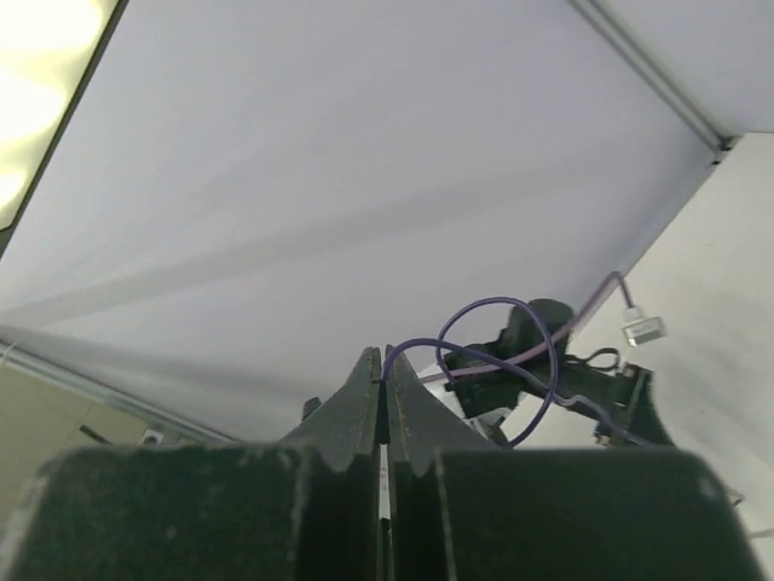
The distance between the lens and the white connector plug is 53.6 cm.
